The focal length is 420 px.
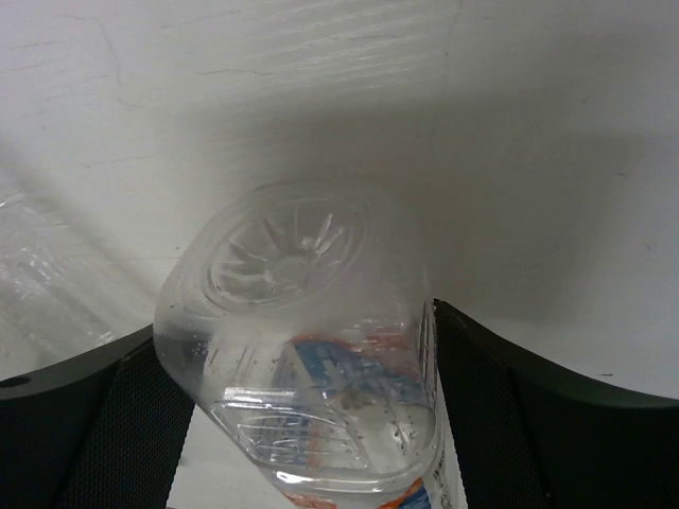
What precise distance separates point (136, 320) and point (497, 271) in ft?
0.555

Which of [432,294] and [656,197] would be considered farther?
[432,294]

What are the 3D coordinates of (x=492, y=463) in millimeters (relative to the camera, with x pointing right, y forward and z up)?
(33, 90, -44)

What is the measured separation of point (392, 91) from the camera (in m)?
0.105

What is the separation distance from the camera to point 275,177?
0.130m

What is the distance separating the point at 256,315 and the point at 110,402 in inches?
1.87

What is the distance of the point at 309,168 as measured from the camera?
0.409 feet

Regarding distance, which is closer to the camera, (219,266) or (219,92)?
(219,92)

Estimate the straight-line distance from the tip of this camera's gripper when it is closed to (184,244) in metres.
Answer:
0.059

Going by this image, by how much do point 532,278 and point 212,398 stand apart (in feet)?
0.353

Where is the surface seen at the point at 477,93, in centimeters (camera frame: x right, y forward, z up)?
(3.4, 10.1, 4.1)

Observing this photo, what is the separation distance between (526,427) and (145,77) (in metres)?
0.126

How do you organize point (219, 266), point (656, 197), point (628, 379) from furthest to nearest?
1. point (628, 379)
2. point (219, 266)
3. point (656, 197)

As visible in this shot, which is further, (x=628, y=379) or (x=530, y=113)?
(x=628, y=379)

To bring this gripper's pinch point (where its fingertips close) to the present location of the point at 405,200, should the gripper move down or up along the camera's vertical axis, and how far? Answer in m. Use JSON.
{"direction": "up", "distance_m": 0.035}

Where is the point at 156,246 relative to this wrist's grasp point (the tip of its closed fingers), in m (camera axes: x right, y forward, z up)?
(-0.066, 0.013, 0.022)

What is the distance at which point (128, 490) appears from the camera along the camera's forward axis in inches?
3.63

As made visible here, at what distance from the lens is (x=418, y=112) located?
0.351 feet

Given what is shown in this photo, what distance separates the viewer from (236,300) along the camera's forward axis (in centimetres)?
13.0

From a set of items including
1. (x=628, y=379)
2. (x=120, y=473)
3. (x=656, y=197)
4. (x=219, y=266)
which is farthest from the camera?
(x=628, y=379)

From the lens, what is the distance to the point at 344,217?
5.05 inches

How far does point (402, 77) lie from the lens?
10.2 centimetres

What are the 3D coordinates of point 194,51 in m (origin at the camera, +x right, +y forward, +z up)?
(-0.038, 0.107, 0.054)

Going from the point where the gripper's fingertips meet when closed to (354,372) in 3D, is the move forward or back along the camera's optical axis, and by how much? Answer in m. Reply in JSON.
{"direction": "back", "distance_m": 0.036}

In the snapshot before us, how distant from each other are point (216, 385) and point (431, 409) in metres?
0.062

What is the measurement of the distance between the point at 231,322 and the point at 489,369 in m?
0.073

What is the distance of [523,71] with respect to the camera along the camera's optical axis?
0.314ft
